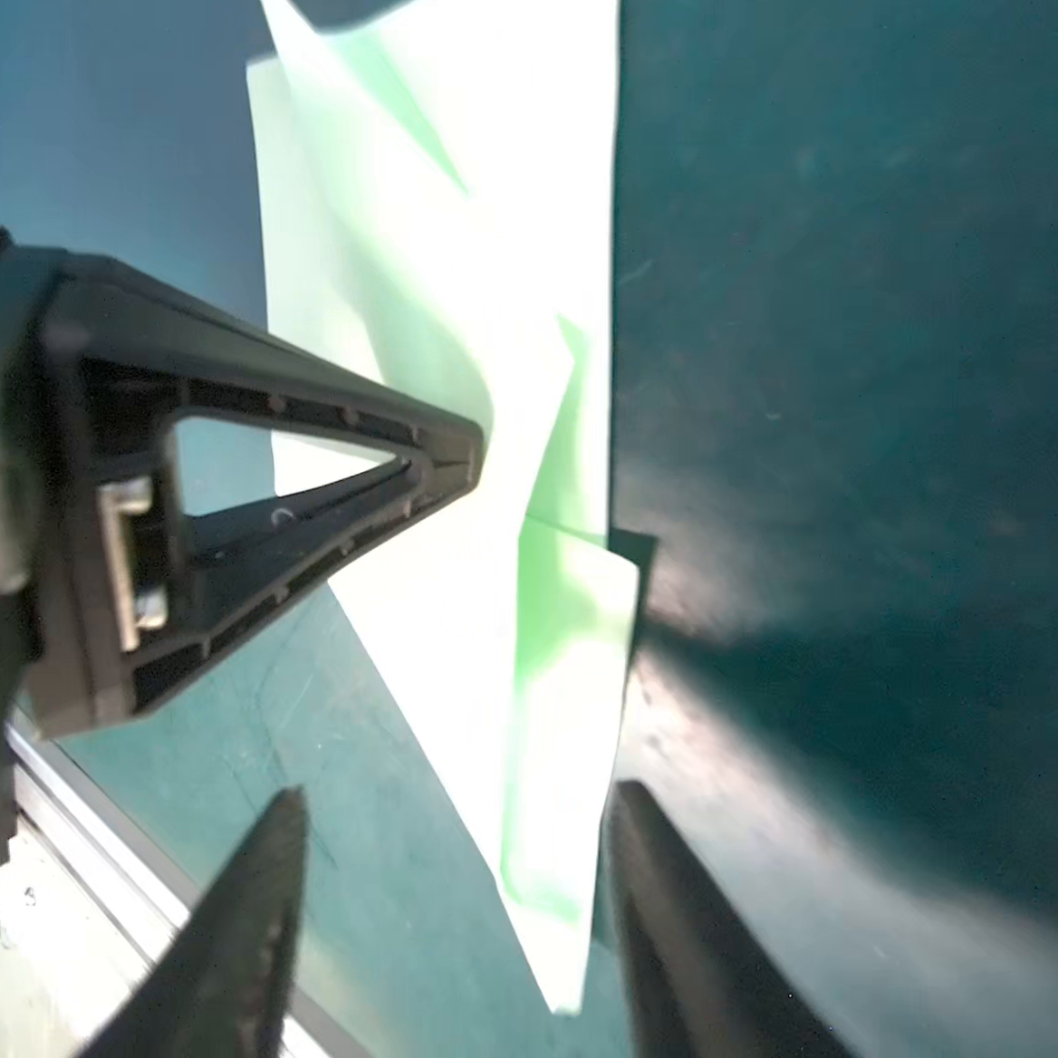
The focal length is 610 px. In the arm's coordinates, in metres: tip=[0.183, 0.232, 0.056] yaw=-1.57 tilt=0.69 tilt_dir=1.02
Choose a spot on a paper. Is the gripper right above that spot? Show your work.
Paper: pixel (434, 123)
Going straight down, the gripper lands at: (556, 702)
Gap right in the image ≈ -0.030 m
Gap up in the image ≈ 0.116 m
Image right, in the arm's axes = (cos(yaw), sin(yaw)) = (cos(-1.57), sin(-1.57)) = (0.001, -1.000)
Image up, in the arm's axes = (-sin(yaw), cos(yaw)) = (1.000, 0.001)
Move = gap right × image right + gap up × image up = -0.030 × (0.001, -1.000) + 0.116 × (1.000, 0.001) = (0.116, 0.030) m
Target = tip + move = (0.183, 0.232) + (0.116, 0.030) = (0.299, 0.262) m
Length of the move = √(0.116² + 0.030²) = 0.120 m
Lined up (within 0.02 m)? 0.120 ≥ 0.02, so no
